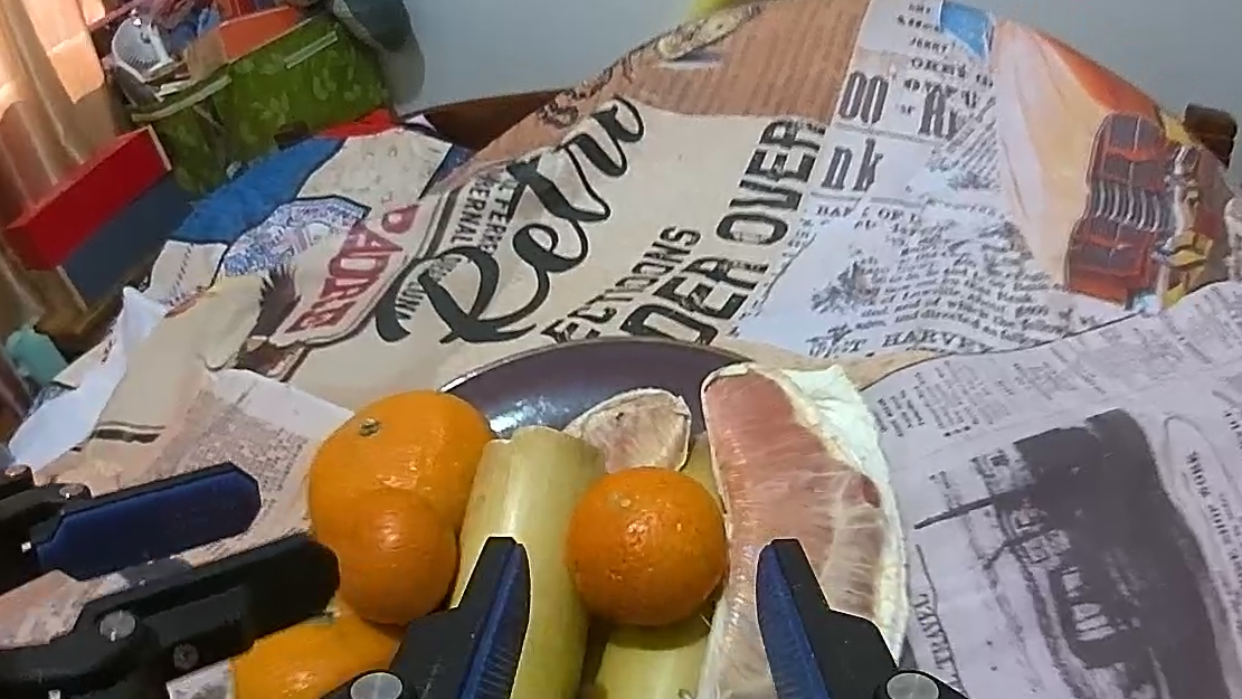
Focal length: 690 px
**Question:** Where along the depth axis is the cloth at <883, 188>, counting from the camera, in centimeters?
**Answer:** Its depth is about 38.6 centimeters.

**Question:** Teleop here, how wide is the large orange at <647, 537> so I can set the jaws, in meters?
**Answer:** Approximately 0.037 meters.

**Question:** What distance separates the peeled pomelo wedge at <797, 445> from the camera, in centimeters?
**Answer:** Maybe 17.8 centimeters.

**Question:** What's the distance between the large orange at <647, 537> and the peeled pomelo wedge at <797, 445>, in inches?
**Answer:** That's roughly 2.1 inches.

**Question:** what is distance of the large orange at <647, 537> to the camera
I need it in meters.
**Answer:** Approximately 0.148 meters.

